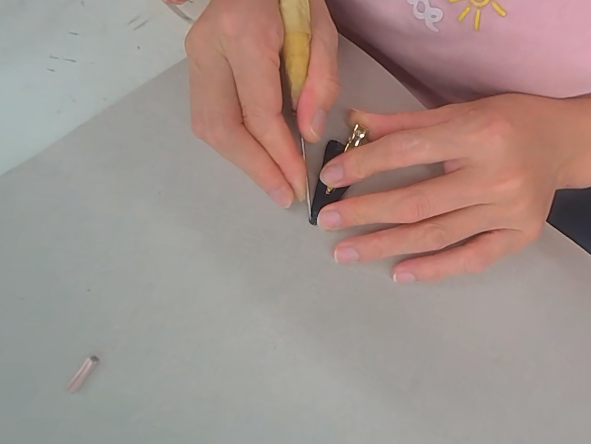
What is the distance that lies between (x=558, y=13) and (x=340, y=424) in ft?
0.70

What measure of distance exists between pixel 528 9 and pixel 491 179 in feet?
0.25

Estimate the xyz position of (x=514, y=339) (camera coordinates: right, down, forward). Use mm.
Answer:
(117, 63, 180)

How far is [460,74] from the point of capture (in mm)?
211

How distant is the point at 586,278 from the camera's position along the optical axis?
18.6 centimetres

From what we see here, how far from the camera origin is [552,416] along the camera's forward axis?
0.17m

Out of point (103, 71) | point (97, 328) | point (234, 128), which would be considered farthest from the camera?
point (103, 71)

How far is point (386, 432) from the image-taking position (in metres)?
0.17

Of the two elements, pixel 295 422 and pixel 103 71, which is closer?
pixel 295 422

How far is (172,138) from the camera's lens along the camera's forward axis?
22.4cm

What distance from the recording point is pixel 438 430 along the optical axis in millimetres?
173

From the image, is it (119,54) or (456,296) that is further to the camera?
(119,54)

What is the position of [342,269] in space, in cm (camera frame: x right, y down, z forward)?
(2.7, 2.6, 19.8)

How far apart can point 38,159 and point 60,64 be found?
6.5cm

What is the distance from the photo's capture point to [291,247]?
0.20 m

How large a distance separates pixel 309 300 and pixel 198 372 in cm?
6.7

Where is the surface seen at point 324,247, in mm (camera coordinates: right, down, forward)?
(17, 14, 201)

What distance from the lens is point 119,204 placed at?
8.53 inches

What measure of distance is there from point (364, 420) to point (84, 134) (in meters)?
0.22

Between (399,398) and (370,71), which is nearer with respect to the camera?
(399,398)

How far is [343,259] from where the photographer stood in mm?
191

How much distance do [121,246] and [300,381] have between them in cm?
12.3

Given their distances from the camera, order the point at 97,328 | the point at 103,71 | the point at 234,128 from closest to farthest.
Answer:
the point at 234,128 → the point at 97,328 → the point at 103,71
